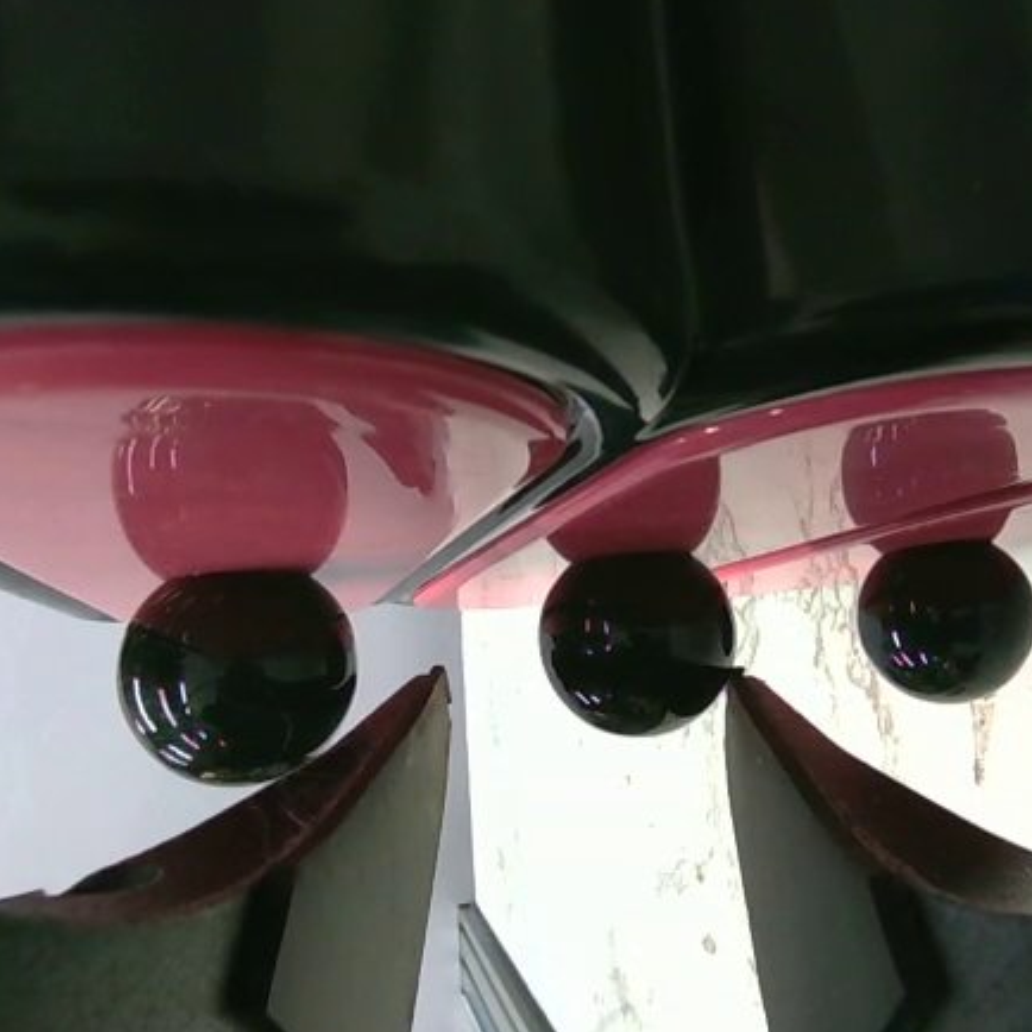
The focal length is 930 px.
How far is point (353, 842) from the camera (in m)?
0.09
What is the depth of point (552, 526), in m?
0.11
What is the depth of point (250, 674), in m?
0.12
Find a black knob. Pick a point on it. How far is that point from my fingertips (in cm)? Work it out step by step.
Where the fingertips would meet: pixel (587, 693), depth ~ 14.9 cm
Black knob: pixel (236, 662), depth ~ 11.7 cm
Ahead = object depth - fingertip depth = 11.7 - 14.9 = -3.2 cm
Right of the fingertips ~ -4.4 cm
Down from the fingertips ~ -0.8 cm
Distance = sqrt(ahead**2 + right**2 + down**2) = sqrt((-3.2)**2 + (-4.4)**2 + (-0.8)**2) = 5.5 cm
